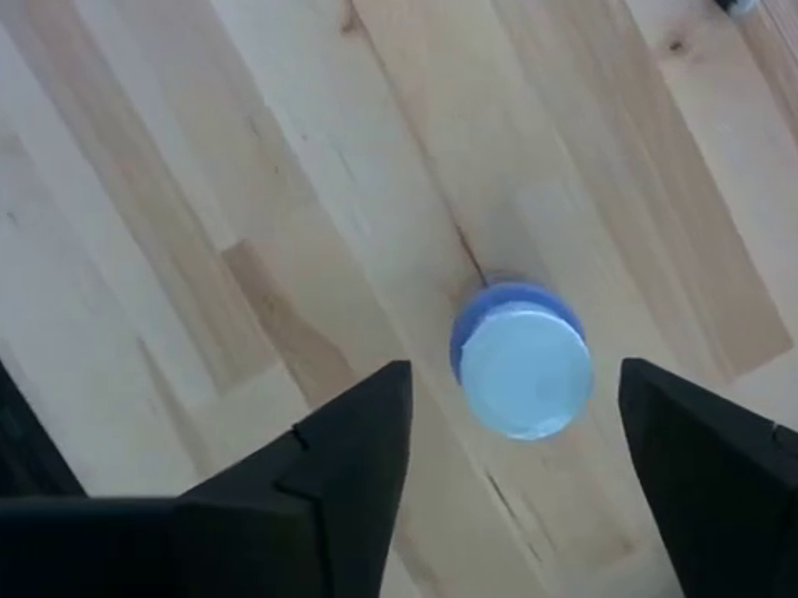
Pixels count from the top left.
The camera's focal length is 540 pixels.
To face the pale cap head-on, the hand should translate 1 mm to the left and 2 mm up.
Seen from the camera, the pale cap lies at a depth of 111 mm.
